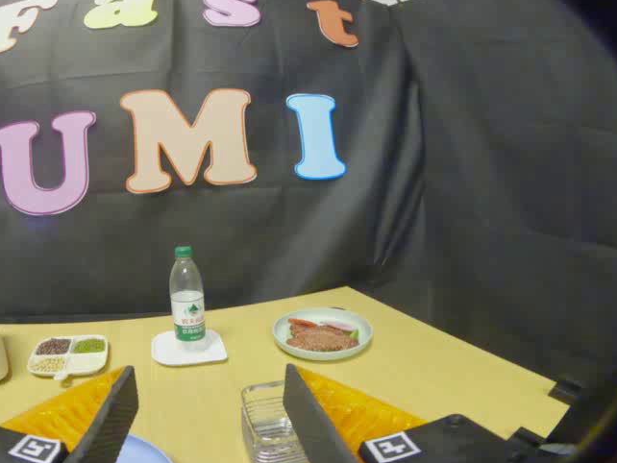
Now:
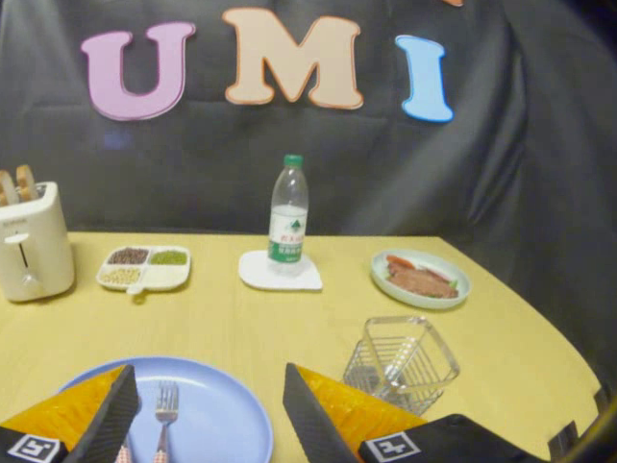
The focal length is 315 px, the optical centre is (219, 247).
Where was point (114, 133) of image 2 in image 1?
[30, 226]
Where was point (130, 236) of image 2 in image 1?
[53, 327]
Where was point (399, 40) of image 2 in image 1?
[290, 101]
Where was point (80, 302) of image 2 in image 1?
[16, 387]
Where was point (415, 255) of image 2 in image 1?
[317, 313]
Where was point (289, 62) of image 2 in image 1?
[183, 145]
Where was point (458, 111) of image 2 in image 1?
[352, 162]
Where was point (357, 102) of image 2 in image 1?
[250, 175]
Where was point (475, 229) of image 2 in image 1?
[384, 270]
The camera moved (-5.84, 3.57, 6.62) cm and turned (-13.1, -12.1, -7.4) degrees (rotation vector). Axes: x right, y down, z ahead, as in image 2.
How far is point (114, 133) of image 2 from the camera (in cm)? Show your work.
In image 1: (30, 226)
Lens distortion: too large to triangulate
Depth by eye ~ 69.8 cm
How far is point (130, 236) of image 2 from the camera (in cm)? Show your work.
In image 1: (53, 327)
Lens distortion: too large to triangulate
Depth by eye ~ 73.4 cm
